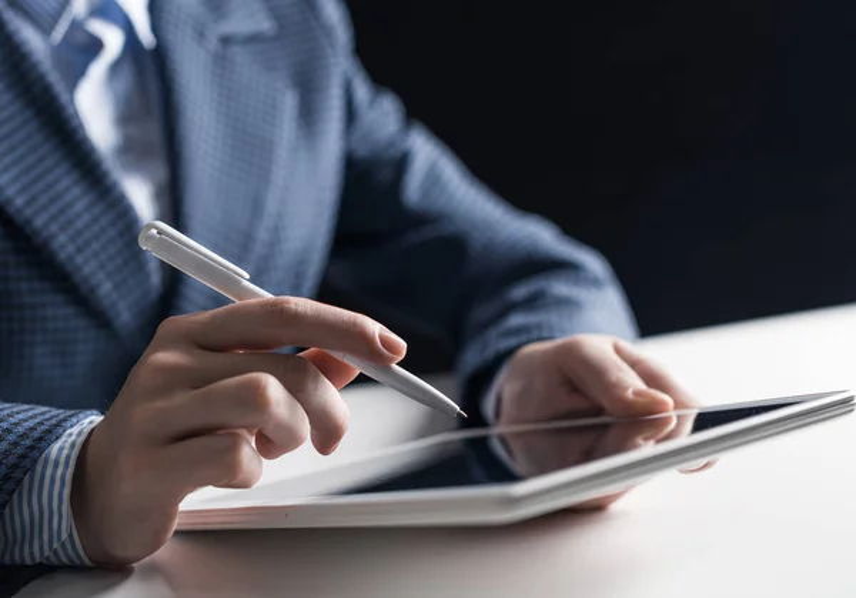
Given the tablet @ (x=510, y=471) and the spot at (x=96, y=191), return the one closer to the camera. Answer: the tablet @ (x=510, y=471)
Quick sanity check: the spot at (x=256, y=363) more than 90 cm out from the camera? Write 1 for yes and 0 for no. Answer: 0
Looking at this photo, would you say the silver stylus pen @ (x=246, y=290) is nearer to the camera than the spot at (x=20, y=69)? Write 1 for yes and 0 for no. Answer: 1
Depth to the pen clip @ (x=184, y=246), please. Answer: about 58.8 cm
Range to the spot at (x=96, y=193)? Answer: about 77.8 cm
